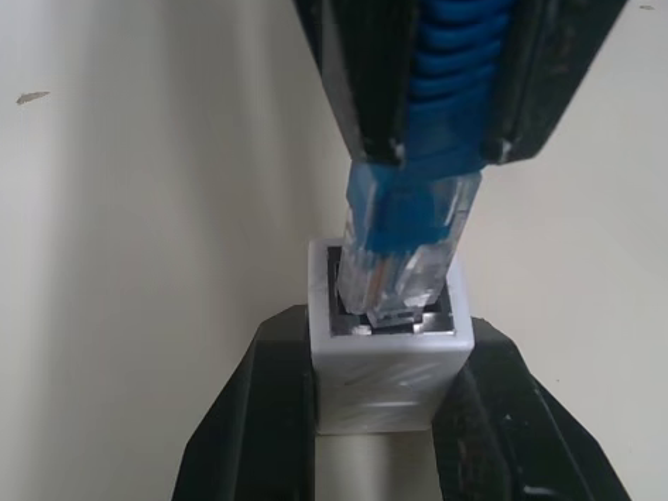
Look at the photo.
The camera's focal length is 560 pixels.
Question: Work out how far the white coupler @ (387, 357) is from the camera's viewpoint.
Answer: 2.8 inches.

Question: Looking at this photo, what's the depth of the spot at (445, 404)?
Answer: 3.1 inches.

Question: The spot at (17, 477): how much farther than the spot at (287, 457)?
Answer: 1.1 inches.

